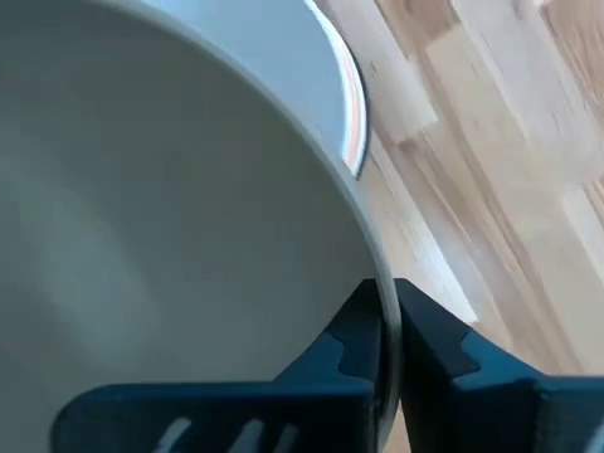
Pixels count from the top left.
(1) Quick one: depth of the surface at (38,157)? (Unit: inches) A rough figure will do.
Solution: 5 in.
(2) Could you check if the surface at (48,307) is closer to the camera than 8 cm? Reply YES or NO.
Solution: NO.
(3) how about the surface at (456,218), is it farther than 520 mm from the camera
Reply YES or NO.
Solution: NO.
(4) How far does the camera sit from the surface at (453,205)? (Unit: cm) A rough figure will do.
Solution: 29 cm.
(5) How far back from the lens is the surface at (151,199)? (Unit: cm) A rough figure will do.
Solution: 12 cm.
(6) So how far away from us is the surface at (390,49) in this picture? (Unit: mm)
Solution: 288 mm.
